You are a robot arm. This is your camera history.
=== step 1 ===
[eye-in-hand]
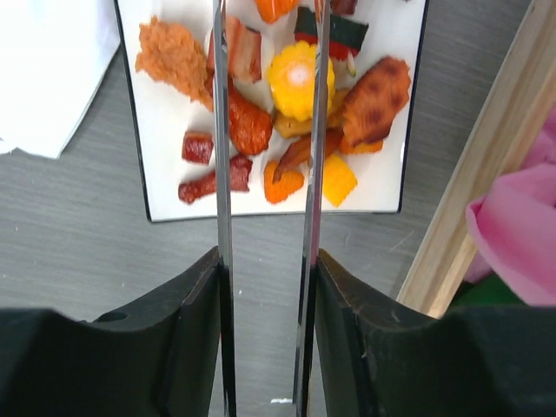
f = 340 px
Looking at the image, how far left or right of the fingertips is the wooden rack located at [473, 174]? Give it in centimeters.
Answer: Right by 16.9 cm
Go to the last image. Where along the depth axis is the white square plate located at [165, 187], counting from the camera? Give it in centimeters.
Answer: 27.3 cm
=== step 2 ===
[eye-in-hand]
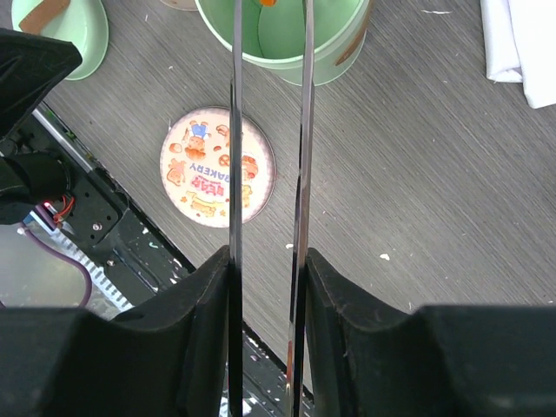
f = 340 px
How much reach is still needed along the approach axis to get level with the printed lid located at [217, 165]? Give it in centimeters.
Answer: 19.8 cm
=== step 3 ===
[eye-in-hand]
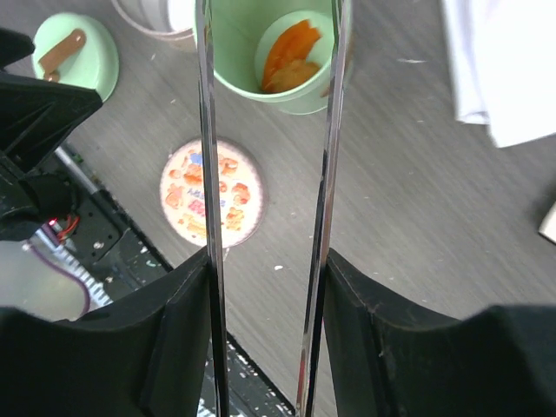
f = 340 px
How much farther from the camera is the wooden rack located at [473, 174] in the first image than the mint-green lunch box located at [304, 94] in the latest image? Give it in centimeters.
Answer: 4.1 cm
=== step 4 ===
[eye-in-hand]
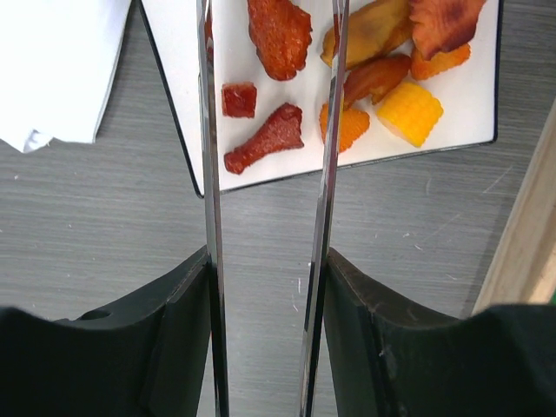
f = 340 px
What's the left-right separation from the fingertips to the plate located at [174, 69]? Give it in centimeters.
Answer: Left by 6.2 cm
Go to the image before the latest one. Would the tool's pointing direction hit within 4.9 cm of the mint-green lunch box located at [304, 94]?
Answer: Yes
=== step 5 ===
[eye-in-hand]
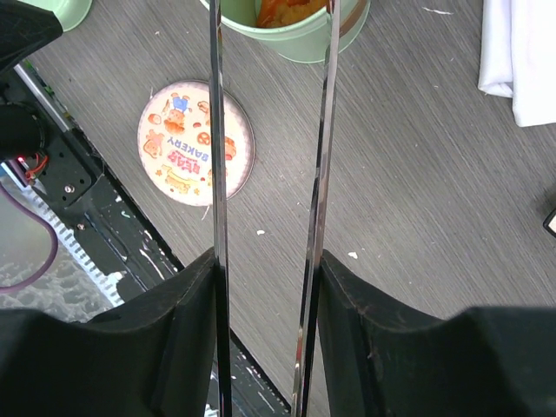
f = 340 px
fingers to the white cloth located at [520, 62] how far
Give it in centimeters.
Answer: 27.4 cm
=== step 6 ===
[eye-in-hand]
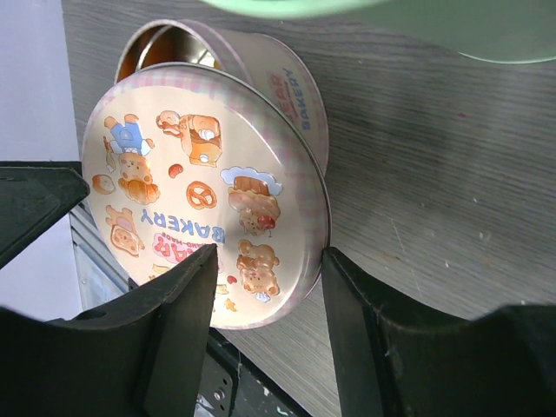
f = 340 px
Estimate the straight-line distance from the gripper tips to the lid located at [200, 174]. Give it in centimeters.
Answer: 4.5 cm
